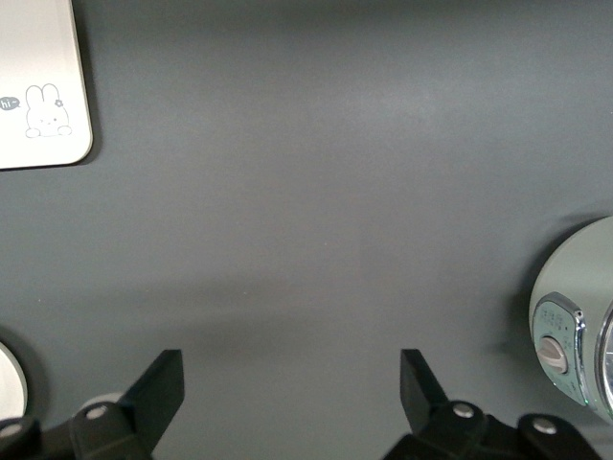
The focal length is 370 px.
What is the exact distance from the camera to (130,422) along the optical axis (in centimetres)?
11.0

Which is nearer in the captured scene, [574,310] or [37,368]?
[574,310]

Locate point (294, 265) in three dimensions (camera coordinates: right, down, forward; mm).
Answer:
(-19, 44, 478)

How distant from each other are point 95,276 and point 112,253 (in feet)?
0.14

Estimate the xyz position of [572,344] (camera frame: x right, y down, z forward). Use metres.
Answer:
(0.267, 0.115, 0.373)

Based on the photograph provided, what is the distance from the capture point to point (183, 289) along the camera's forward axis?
0.49 metres

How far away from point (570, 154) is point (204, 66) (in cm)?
45.7

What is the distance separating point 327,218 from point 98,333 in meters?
0.35

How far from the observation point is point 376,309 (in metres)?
0.48

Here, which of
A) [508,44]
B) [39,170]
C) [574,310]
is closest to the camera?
[574,310]

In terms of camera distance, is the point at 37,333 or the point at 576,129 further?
the point at 37,333

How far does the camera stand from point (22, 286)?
0.50 meters

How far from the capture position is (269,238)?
1.554 ft

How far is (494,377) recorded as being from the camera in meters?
0.49

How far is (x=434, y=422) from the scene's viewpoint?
0.330 ft

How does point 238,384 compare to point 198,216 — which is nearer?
point 198,216

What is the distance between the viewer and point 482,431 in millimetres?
96

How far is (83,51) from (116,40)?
43mm

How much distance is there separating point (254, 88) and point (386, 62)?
0.16 meters

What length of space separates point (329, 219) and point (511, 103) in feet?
0.85

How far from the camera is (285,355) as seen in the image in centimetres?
49.8

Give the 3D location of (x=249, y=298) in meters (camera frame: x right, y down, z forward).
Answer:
(-0.078, 0.088, 0.487)

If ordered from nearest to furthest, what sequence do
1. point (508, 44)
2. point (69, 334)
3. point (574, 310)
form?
point (574, 310) → point (508, 44) → point (69, 334)
